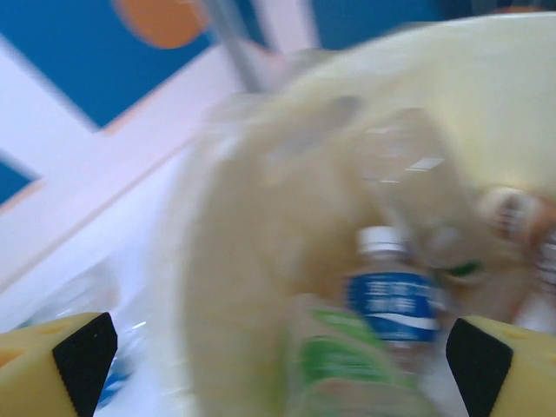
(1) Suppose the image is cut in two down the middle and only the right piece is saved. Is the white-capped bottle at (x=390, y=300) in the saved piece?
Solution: yes
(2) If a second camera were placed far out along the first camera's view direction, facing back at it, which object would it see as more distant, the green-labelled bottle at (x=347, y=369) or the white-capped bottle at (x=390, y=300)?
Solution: the green-labelled bottle
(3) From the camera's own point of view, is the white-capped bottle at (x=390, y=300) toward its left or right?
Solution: right
